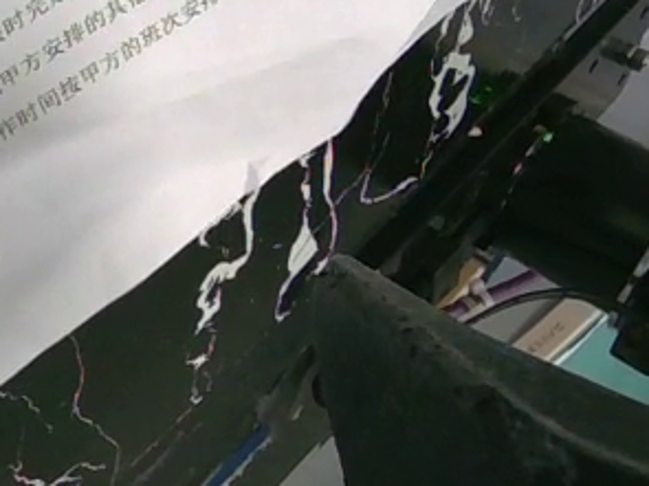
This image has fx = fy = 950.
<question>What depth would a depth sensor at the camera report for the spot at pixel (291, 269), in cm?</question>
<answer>29.4 cm</answer>
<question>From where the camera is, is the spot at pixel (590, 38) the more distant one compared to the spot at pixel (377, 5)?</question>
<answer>Yes</answer>
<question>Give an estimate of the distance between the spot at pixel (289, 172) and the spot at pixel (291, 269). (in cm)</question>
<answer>4.5 cm</answer>
